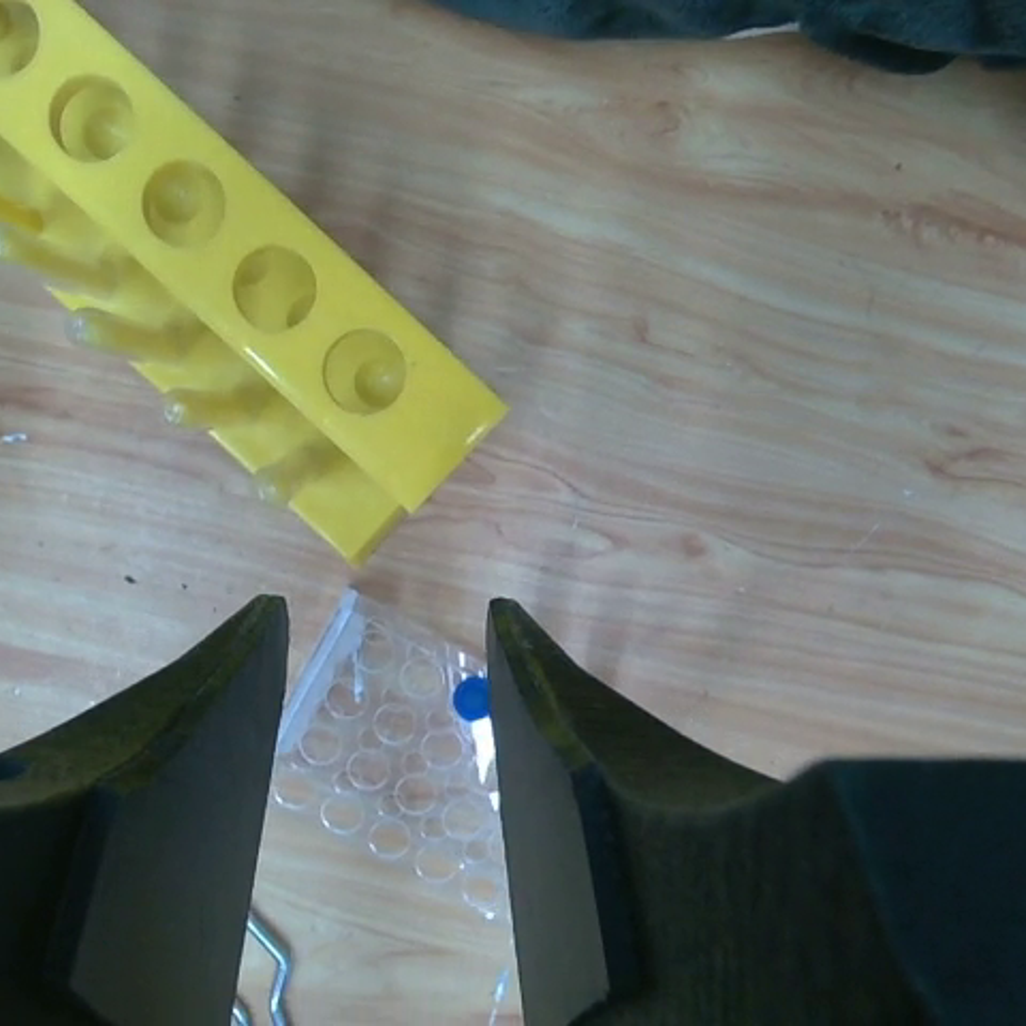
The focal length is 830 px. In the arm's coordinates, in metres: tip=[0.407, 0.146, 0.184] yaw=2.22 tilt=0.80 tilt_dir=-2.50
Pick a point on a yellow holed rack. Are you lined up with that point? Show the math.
Yellow holed rack: pixel (22, 116)
Going straight down, the gripper lands at: (401, 530)
Error right in the image ≈ -0.097 m
Error up in the image ≈ 0.116 m
Image right, in the arm's axes = (cos(yaw), sin(yaw)) = (cos(2.22), sin(2.22)) = (-0.605, 0.797)
Image up, in the arm's axes = (-sin(yaw), cos(yaw)) = (-0.797, -0.605)
Move = error right · image right + error up · image up = -0.097 · (-0.605, 0.797) + 0.116 · (-0.797, -0.605) = (-0.034, -0.147) m
Goal = tip + move = (0.407, 0.146) + (-0.034, -0.147) = (0.373, -0.001) m
Length of the move = √((-0.034)² + (-0.147)²) = 0.151 m
Lined up (within 0.02 m)? 0.151 ≥ 0.02, so no
